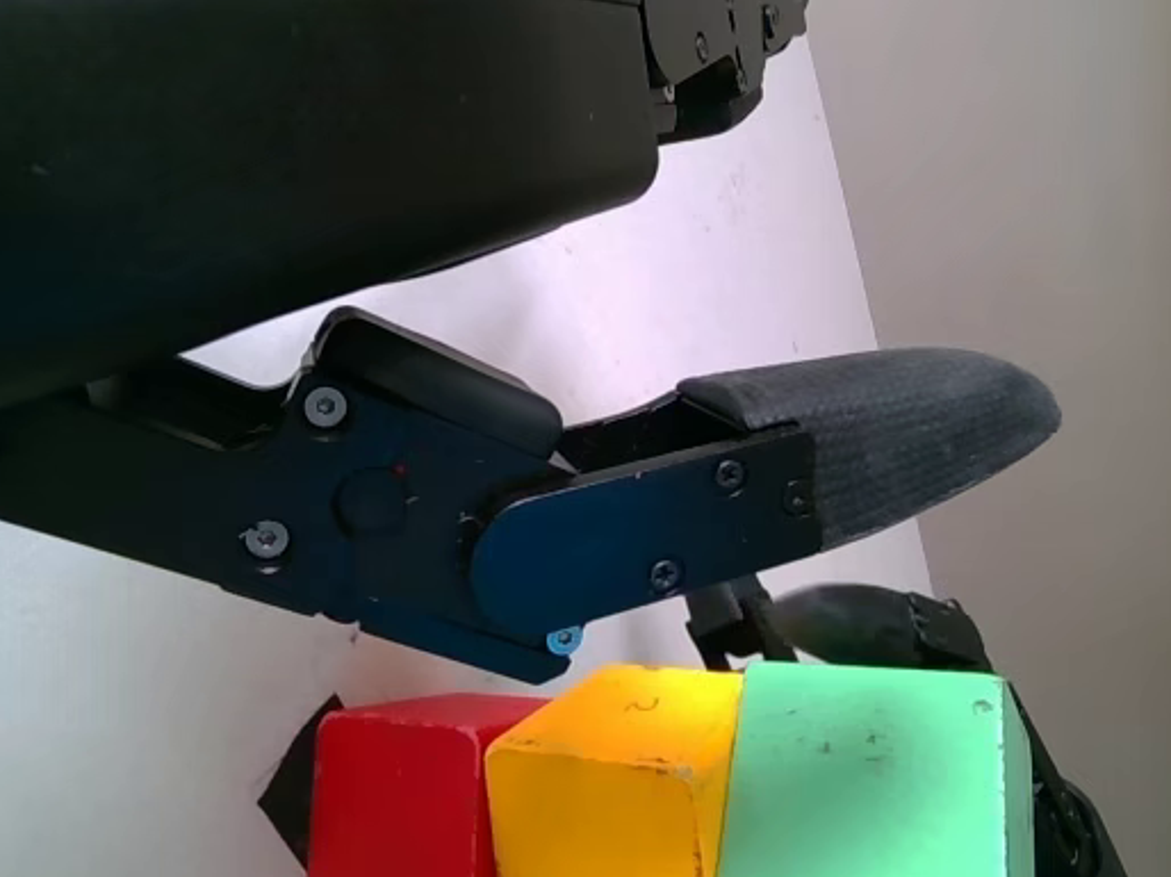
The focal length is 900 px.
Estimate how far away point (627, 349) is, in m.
0.344
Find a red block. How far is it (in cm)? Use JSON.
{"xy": [404, 873], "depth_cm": 18.0}
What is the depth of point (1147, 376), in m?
0.579
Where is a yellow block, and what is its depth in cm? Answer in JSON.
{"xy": [607, 784], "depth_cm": 16.7}
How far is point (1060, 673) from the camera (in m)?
0.705
